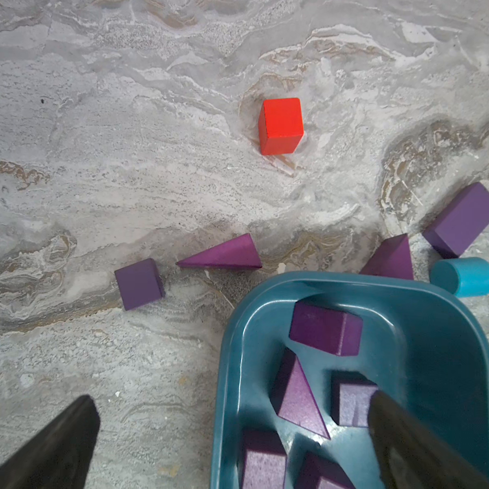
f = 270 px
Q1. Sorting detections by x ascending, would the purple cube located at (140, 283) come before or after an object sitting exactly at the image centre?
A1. Before

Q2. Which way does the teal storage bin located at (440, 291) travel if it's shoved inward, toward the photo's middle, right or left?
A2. Left

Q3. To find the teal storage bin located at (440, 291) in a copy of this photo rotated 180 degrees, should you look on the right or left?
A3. Left

